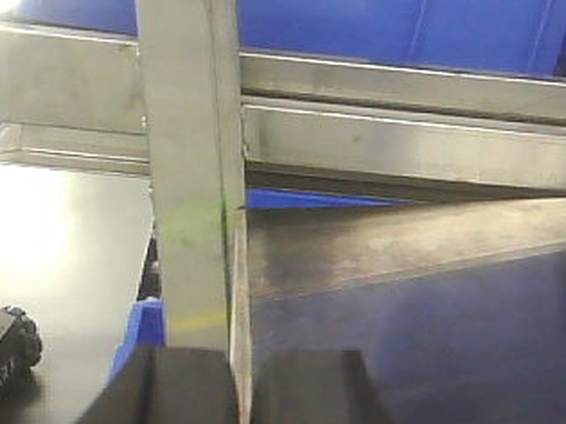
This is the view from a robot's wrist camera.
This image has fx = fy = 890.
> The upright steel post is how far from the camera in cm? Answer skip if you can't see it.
It's 57.1 centimeters away.
